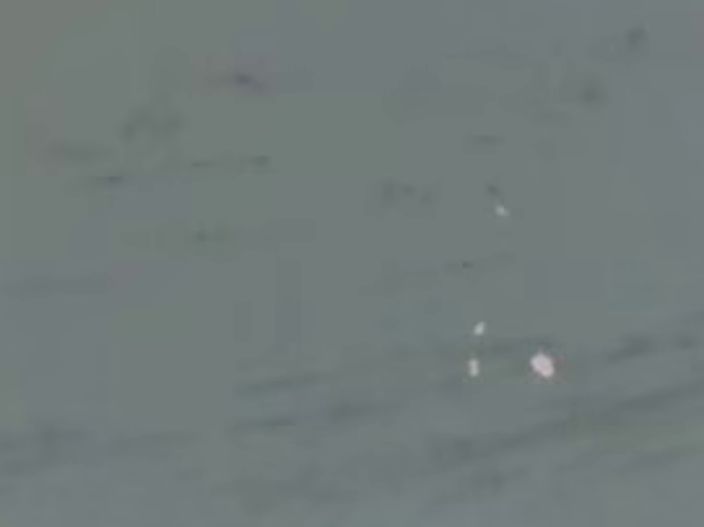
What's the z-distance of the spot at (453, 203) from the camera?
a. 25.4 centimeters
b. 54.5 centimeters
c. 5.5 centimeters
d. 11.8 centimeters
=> b.
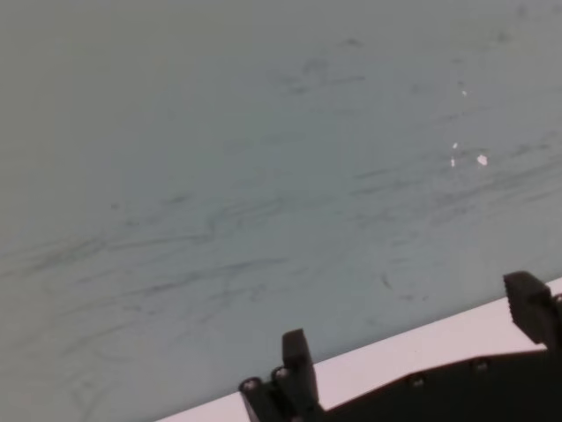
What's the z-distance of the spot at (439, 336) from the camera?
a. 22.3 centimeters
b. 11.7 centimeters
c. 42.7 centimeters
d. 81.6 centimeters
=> c.
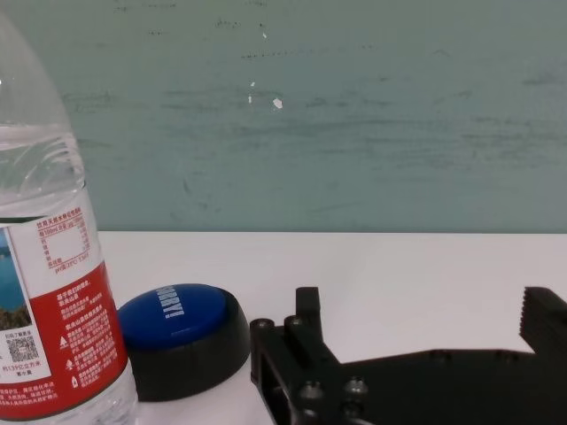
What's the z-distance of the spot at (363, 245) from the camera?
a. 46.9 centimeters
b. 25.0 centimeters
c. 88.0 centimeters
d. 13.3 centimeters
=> a.
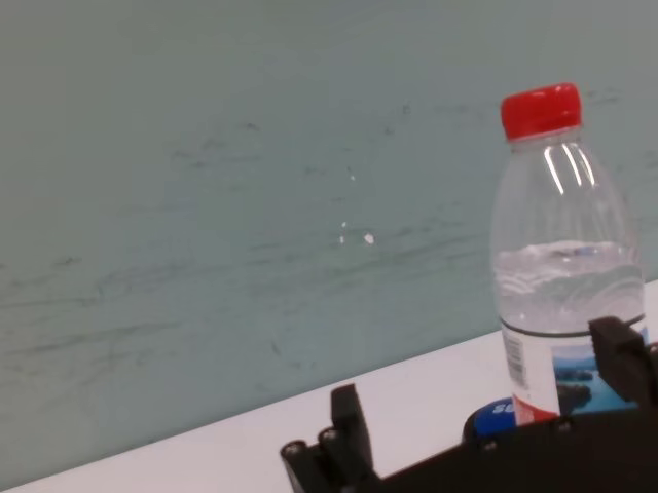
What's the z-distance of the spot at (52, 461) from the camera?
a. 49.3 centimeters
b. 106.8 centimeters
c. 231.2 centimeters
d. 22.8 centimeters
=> a.
